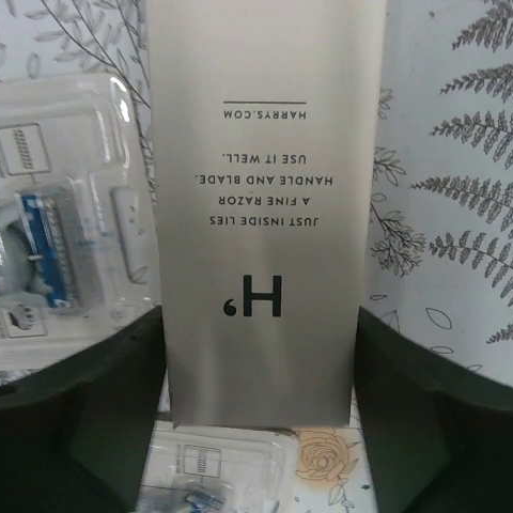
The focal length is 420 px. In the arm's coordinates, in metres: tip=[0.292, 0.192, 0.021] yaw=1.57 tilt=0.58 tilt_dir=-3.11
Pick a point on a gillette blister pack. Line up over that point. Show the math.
Gillette blister pack: pixel (40, 246)
Going straight down, the gripper lands at: (258, 315)
Offset right in the picture: about -0.074 m
Offset up in the picture: about 0.026 m
Picture right, in the arm's axes = (cos(yaw), sin(yaw)) = (cos(1.57), sin(1.57)) = (0.001, 1.000)
Picture up, in the arm's axes = (-sin(yaw), cos(yaw)) = (-1.000, 0.001)
Move = offset right * picture right + offset up * picture up = -0.074 * (0.001, 1.000) + 0.026 * (-1.000, 0.001) = (-0.026, -0.074) m
Target = tip + move = (0.292, 0.192) + (-0.026, -0.074) = (0.266, 0.118) m
Length of the move = sqrt((-0.026)^2 + (-0.074)^2) = 0.078 m
Lined up before the move (within 0.02 m)? 0.078 >= 0.02, so no
